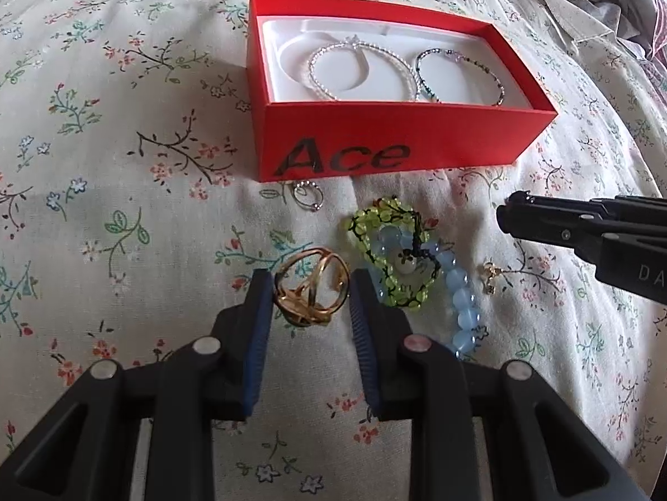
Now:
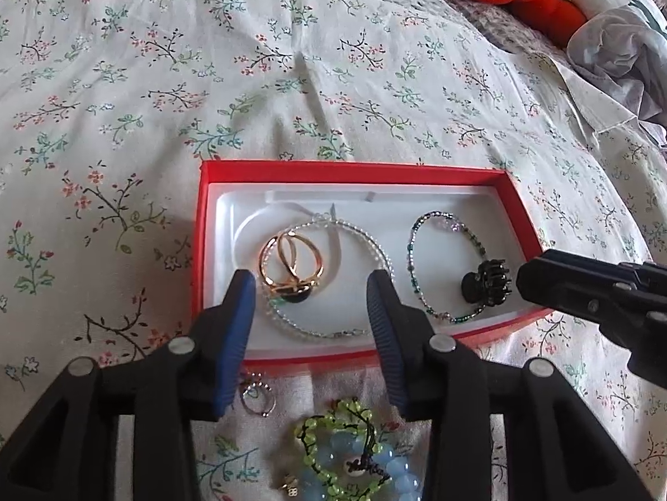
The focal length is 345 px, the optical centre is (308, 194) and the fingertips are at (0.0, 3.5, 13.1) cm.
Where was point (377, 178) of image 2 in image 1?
[391, 16]
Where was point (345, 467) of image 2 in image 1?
[397, 259]
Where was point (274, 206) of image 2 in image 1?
[308, 35]
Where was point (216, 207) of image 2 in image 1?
[263, 32]
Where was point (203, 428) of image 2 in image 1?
[258, 226]
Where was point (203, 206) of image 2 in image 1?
[254, 30]
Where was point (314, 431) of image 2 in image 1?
[364, 222]
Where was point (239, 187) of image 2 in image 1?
[279, 18]
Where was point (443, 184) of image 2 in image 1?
[443, 29]
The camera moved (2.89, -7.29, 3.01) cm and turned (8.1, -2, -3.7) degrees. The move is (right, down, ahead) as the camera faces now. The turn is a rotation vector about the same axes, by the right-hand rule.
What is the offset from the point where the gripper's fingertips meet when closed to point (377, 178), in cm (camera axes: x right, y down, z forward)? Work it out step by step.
In image 1: (391, 16)
Lens distortion: too large to triangulate
Depth by eye ~ 17.7 cm
Right of the camera = (x - centre x) * depth / focal length = (377 - 308) * 17.7 / 345 = 3.5 cm
Down from the camera = (y - centre y) * depth / focal length = (178 - 194) * 17.7 / 345 = -0.8 cm
From the fingertips = (right, down, depth) - fingertips = (3.5, -0.8, 17.7) - (0.0, 3.5, 13.1) = (3.5, -4.3, 4.6) cm
Between the fingers? no
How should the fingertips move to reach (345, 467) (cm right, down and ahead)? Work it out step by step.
In image 1: (397, 259)
Lens distortion: too large to triangulate
Depth by eye ~ 12.6 cm
Right of the camera ~ 1.8 cm
Down from the camera ~ 13.0 cm
From the fingertips = (right, down, depth) - fingertips = (1.8, 13.0, 12.6) - (0.0, 3.5, 13.1) = (1.8, 9.5, -0.5) cm
Between the fingers? no
